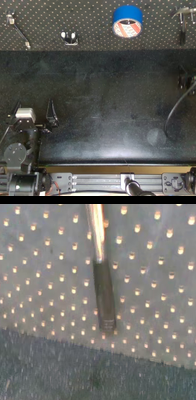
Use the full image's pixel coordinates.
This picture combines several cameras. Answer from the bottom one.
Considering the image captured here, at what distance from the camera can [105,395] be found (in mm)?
275

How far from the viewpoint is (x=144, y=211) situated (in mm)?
191

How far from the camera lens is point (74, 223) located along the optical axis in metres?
0.210

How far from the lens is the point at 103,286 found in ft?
0.785

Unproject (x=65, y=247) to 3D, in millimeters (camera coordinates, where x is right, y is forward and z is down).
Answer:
(-30, 226, -50)

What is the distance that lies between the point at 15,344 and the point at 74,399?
10.7 centimetres

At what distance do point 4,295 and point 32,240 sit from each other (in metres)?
0.091

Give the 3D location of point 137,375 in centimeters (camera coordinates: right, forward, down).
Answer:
(4.8, 29.4, 8.9)

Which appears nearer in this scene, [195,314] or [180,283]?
[180,283]

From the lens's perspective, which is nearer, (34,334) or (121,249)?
(121,249)

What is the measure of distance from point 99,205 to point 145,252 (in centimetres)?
5.5

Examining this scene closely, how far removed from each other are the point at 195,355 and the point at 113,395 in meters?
0.106

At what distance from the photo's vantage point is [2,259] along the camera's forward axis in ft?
0.822

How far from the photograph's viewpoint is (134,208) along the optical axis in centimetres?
19.1

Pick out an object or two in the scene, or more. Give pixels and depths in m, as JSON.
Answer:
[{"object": "hanging hammer", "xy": [104, 288], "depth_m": 0.240}]

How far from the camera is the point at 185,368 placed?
1.000 feet

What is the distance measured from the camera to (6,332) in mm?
325

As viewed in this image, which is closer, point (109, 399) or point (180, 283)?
point (180, 283)
